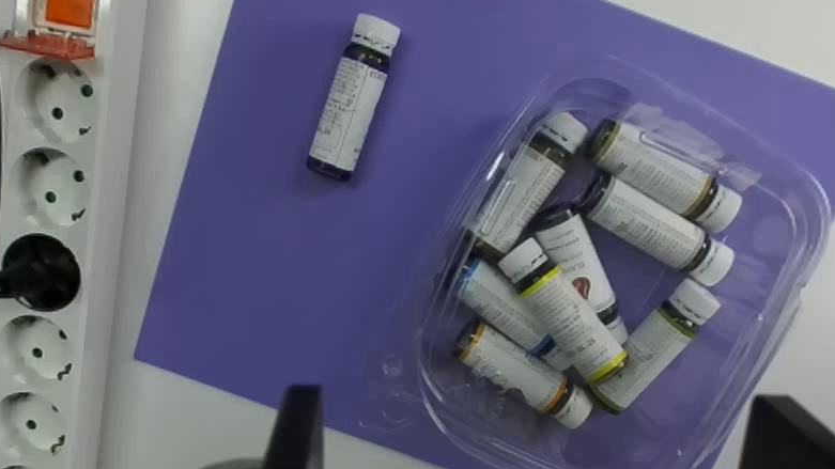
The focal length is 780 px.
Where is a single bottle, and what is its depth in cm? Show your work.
Pixel: (351, 100)
Edges: (327, 175), (380, 19)
Span in the image = sqrt((380 - 327)**2 + (175 - 19)**2) = 165 px
Actual span ~ 7.8 cm
Depth = focal length * actual span / span in the image = 780 * 7.8 / 165 = 36.9 cm
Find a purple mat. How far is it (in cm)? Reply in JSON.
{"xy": [247, 260], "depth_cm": 42.4}
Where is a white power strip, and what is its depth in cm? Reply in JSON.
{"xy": [60, 389], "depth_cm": 41.1}
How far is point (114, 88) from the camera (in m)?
0.388
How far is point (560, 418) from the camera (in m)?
0.420
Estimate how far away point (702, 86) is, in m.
0.392
